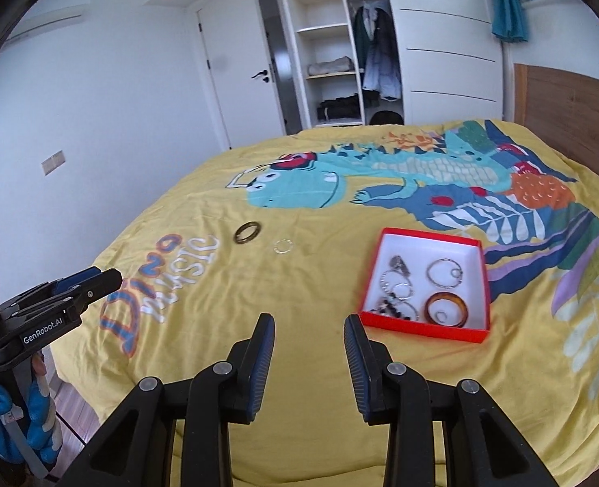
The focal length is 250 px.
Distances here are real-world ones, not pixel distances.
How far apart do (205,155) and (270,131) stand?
0.74 m

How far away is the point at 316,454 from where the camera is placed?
0.725ft

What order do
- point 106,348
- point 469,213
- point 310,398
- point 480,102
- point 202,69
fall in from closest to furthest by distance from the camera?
point 310,398 → point 106,348 → point 469,213 → point 480,102 → point 202,69

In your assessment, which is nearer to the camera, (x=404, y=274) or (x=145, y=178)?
(x=404, y=274)

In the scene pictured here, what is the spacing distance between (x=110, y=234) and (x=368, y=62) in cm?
208.1

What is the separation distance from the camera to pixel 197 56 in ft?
6.15

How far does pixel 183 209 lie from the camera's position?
83.5cm

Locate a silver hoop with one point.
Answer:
[445,273]

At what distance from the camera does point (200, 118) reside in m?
2.16

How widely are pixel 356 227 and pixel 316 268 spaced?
146mm

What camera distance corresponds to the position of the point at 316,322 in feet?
1.25

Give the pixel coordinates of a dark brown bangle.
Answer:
[247, 232]

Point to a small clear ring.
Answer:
(283, 246)

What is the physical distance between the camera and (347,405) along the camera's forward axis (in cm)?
26.7

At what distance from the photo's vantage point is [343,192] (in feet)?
2.28

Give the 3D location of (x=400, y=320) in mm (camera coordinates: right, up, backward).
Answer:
(141, -107, -321)

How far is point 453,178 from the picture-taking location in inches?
25.60

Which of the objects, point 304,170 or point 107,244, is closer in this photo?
point 304,170

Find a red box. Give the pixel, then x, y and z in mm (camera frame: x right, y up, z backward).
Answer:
(417, 331), at (171, -126, -319)

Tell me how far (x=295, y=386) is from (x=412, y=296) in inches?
9.35

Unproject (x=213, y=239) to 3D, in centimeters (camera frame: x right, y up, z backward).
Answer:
(-22.5, 1.1, -63.3)

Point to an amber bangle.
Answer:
(445, 309)
